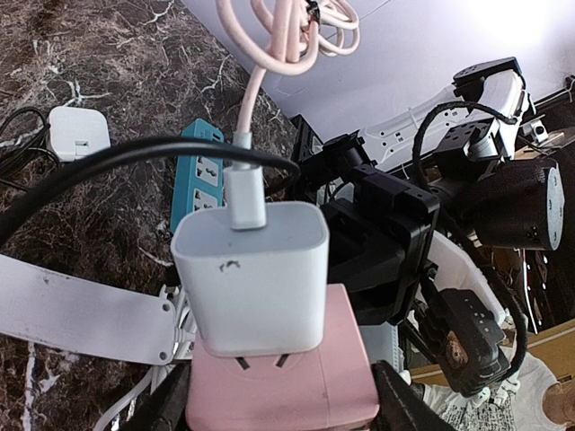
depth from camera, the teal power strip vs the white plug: farther
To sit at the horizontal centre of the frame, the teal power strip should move right.
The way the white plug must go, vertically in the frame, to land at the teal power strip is up.
